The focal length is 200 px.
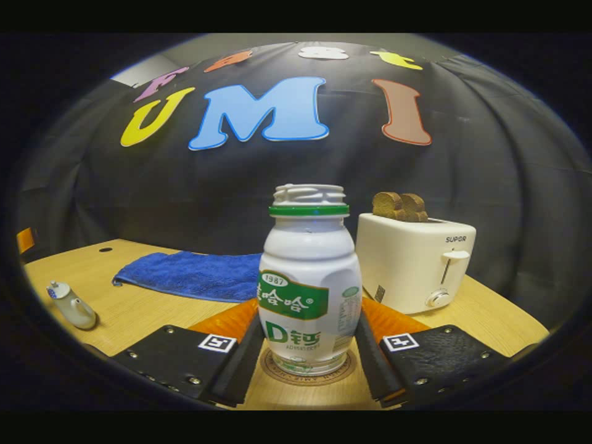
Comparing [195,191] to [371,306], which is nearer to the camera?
[371,306]

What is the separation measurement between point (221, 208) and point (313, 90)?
0.456 m

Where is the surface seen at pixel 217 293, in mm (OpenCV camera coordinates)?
(-117, 119, 270)

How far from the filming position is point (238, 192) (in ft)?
1.680

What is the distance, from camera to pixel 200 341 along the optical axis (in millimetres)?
67

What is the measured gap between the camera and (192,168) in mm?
513

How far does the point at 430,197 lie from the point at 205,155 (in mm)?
628

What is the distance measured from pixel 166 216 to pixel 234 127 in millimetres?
368

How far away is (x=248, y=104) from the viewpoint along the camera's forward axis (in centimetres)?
47.1

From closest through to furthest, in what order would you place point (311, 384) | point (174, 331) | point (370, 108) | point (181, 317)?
point (174, 331)
point (311, 384)
point (181, 317)
point (370, 108)

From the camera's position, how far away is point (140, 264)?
0.319m

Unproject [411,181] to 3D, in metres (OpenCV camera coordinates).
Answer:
(0.302, -0.128, 0.465)

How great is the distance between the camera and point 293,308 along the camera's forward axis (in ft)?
0.289

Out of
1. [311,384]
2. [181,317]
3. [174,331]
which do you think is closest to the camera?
[174,331]

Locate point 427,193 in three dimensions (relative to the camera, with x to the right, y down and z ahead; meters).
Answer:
(0.351, -0.095, 0.463)

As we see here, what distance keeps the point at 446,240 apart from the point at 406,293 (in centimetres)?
8.9

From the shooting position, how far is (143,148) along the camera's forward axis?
20.61 inches

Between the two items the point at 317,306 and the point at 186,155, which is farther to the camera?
the point at 186,155

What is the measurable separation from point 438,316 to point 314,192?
0.254m

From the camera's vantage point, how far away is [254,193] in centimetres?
50.9

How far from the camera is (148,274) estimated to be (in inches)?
11.32

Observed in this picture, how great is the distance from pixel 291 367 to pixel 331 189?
128 mm

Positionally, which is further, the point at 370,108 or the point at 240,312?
the point at 370,108
